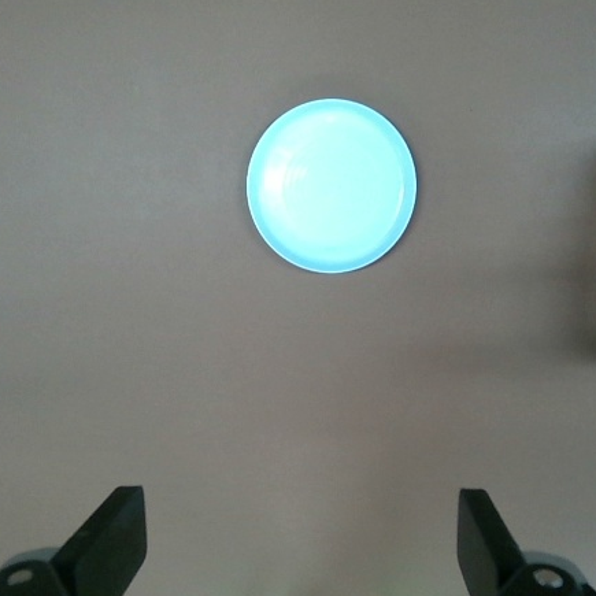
width across the light blue plate at (332, 169) (mm):
185
viewer distance to the light blue plate at (332, 169) (mm):
587
